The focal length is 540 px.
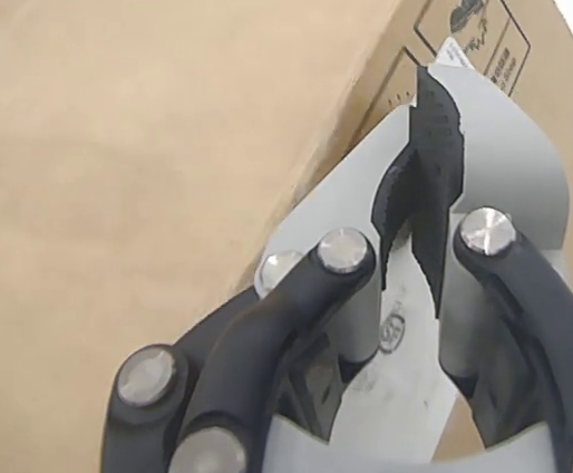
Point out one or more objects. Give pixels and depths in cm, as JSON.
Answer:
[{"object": "cardboard box", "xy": [119, 167], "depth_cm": 13.8}]

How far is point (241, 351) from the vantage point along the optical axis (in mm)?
76

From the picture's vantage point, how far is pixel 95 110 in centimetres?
14.6

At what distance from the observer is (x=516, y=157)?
90 millimetres

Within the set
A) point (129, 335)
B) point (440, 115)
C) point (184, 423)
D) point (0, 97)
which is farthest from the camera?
point (0, 97)

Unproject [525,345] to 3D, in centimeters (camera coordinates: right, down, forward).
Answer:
(3.1, 1.5, 7.2)

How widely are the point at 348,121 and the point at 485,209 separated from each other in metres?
0.047

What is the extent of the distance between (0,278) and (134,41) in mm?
64

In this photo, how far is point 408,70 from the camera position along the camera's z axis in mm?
126

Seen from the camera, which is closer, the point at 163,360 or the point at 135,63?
the point at 163,360

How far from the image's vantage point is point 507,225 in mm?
80

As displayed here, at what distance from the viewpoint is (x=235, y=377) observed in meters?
0.073

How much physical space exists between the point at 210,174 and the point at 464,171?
0.061 m

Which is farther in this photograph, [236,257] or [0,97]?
[0,97]

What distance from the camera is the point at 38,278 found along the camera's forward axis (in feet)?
0.458

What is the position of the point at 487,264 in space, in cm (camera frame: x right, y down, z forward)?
(2.9, 0.5, 7.7)

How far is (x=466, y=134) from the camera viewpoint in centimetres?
9.3
